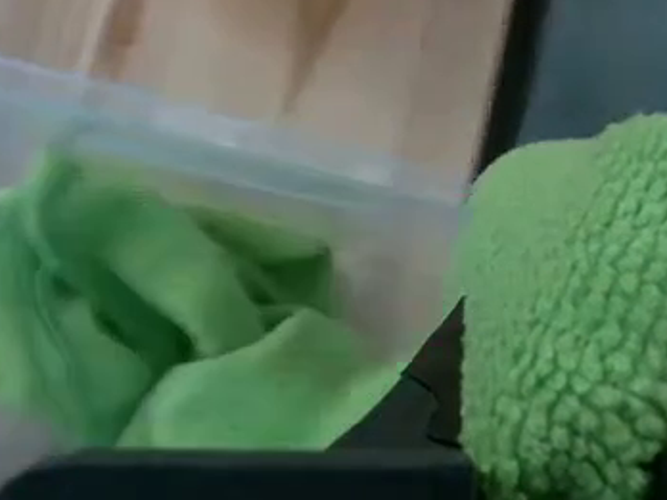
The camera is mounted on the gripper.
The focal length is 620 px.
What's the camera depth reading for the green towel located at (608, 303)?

6.2 centimeters

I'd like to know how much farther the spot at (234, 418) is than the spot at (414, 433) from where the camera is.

20.6 centimeters

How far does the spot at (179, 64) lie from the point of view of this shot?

37.0 centimeters

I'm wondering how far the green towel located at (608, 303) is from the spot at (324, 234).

32.3 centimeters

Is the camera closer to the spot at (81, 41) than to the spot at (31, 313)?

Nope

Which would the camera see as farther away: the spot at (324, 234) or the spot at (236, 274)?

The spot at (324, 234)

